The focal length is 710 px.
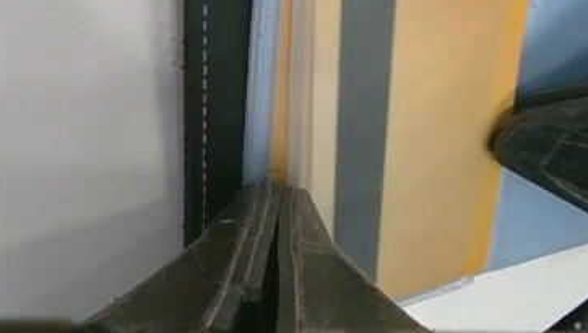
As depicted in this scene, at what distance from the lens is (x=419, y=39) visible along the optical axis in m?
0.147

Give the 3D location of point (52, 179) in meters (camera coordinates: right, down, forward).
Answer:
(-0.045, 0.002, 0.132)

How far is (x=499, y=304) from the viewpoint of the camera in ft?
0.731

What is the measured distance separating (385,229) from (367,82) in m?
0.038

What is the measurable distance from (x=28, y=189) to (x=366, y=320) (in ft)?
0.254

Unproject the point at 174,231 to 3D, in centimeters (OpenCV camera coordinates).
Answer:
(-2.5, 1.3, 15.0)

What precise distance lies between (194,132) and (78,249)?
0.107ft

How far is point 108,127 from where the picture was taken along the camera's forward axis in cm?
13.3

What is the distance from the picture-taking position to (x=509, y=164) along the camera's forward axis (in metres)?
0.166

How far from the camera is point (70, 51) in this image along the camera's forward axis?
0.408ft

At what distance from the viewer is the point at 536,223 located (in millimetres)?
198

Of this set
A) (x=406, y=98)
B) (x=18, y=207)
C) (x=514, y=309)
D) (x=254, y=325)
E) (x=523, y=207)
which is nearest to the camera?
(x=254, y=325)

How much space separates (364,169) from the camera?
6.06 inches

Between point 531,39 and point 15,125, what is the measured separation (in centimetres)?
11.7

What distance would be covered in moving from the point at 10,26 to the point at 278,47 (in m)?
0.048

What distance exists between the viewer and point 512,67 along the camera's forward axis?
165 mm

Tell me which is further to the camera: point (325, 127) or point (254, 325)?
point (325, 127)

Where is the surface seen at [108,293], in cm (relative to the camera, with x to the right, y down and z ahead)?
(-3.8, 2.6, 14.7)

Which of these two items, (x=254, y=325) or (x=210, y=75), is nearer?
(x=254, y=325)

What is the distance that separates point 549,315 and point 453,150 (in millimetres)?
105

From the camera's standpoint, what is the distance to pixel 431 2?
5.72 inches

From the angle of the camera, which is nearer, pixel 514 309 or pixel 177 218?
pixel 177 218

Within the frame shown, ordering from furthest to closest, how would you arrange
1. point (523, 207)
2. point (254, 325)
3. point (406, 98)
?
point (523, 207)
point (406, 98)
point (254, 325)
